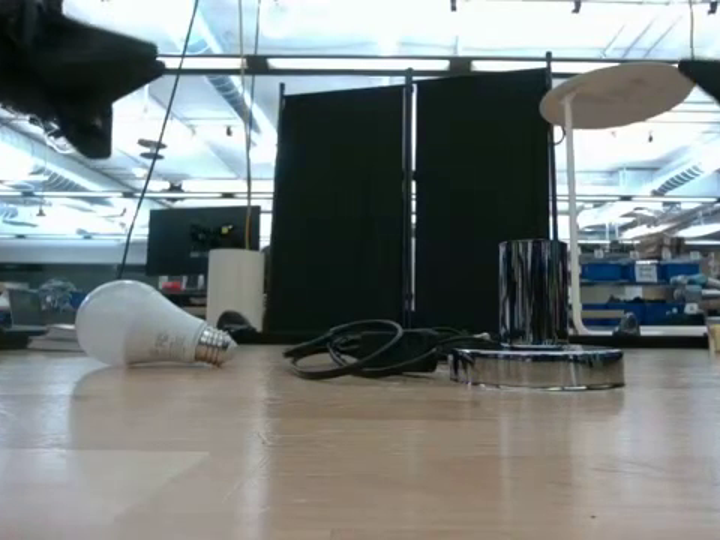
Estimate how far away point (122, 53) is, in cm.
35.1
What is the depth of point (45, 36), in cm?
33.7
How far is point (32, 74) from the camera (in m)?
0.353
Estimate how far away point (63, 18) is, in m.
0.341
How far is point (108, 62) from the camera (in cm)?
34.9
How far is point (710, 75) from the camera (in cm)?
42.2
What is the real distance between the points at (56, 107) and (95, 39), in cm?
7.3
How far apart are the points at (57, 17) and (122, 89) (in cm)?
5.7
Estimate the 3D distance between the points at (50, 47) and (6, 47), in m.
0.024
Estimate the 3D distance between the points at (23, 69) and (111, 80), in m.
0.054
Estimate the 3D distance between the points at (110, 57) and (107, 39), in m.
0.015
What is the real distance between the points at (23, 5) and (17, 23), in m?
0.015
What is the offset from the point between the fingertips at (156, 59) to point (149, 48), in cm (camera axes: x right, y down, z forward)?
0.1, -0.2, -1.2
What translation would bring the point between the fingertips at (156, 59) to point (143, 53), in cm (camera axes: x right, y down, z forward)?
-0.2, 0.2, -1.5
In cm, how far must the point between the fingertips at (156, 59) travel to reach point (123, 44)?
2.4
